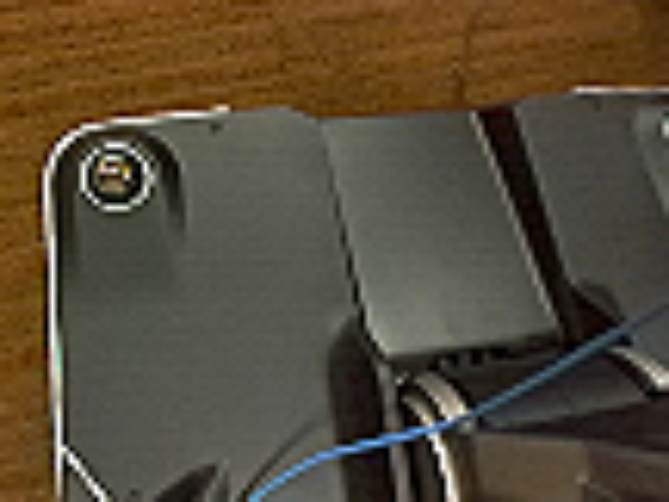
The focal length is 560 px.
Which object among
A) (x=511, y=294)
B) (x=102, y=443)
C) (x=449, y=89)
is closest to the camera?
(x=102, y=443)

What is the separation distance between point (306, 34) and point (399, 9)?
5.98 inches

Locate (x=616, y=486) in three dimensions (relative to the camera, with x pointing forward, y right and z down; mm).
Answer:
(230, 111, 93)

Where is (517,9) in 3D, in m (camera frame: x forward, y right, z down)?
(0.841, 0.268, -0.356)

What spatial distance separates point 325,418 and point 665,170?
0.419 metres

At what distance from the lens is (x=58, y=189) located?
0.431m

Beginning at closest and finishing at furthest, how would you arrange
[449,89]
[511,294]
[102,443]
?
[102,443]
[511,294]
[449,89]

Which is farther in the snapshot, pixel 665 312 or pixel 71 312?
pixel 665 312

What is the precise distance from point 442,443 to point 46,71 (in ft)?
2.028

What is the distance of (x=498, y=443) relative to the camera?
0.316 metres

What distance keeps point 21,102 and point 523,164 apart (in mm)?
539

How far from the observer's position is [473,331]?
497mm

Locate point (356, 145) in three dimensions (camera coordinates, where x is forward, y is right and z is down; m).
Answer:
(0.542, 0.020, -0.102)

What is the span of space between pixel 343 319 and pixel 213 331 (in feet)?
0.336

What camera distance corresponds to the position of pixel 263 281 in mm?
445

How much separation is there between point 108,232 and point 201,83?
13.86 inches

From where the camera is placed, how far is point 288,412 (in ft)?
1.372

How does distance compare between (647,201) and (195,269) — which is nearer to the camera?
(195,269)

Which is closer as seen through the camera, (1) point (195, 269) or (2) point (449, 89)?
(1) point (195, 269)

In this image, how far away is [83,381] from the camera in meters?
0.397

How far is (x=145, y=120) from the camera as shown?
0.462 metres

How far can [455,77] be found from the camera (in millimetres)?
740

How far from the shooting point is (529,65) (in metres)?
0.752
